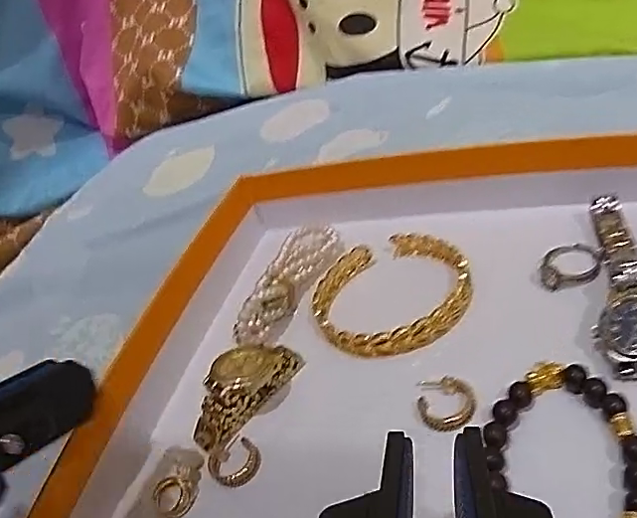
Question: does the surface at x=383, y=199 exceed 20 centimeters in distance from the camera
A. No
B. Yes
Answer: B

Question: Which sits closer to the camera, the surface at x=131, y=12 or the surface at x=388, y=98, in this frame?
A. the surface at x=131, y=12
B. the surface at x=388, y=98
Answer: B

Question: Work out how far the surface at x=631, y=431 is from the camera's viewpoint.
A. 23.7 centimeters
B. 8.8 centimeters
C. 14.5 centimeters
D. 5.4 centimeters
Answer: C

Question: Between the surface at x=101, y=314 and the surface at x=495, y=238, what's the distance?
A. 19.2 centimeters
B. 5.2 centimeters
C. 10.0 centimeters
Answer: A

Question: Given the surface at x=156, y=33 and the surface at x=495, y=238, return the one farther from the camera.
A. the surface at x=156, y=33
B. the surface at x=495, y=238
Answer: A

